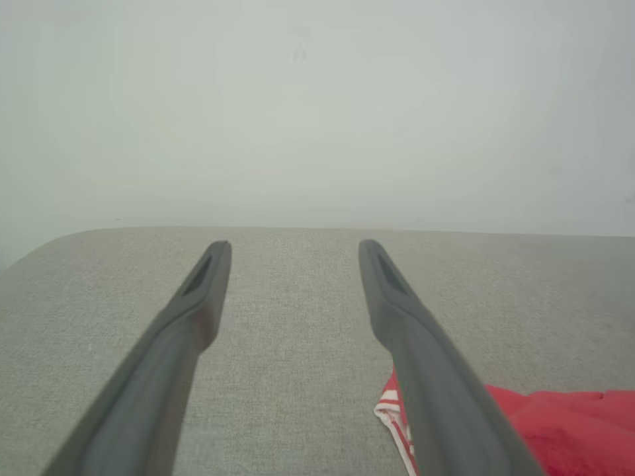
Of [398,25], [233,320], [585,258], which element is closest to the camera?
[233,320]

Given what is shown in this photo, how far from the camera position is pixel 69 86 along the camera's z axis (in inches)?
21.60

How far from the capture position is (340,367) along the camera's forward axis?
27.3 centimetres

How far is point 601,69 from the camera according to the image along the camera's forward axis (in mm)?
572

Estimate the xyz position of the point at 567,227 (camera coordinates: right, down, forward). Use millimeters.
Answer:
(554, -23, 724)

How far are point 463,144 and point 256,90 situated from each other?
40.2 centimetres

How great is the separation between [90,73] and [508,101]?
756 mm

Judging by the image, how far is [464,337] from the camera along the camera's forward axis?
307 mm

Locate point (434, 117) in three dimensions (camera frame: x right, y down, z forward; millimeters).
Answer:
(216, -225, 601)

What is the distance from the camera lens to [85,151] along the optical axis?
23.88 inches

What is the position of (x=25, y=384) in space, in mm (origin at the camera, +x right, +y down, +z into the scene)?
(-230, 116, 243)

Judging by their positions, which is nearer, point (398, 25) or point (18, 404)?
point (18, 404)

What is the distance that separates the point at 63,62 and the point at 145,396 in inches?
28.02

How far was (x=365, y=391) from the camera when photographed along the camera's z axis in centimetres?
25.5

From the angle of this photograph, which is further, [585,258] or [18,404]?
[585,258]

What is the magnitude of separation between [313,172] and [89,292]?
0.427m

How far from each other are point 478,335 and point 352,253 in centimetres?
17.8

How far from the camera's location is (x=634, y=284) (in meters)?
0.398

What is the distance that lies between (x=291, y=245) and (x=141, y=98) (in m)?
0.400

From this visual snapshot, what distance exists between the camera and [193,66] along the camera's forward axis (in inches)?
21.39

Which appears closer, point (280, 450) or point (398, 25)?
point (280, 450)

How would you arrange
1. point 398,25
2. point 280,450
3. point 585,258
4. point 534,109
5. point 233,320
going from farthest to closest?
point 534,109 > point 398,25 > point 585,258 > point 233,320 > point 280,450

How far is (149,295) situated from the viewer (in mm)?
342
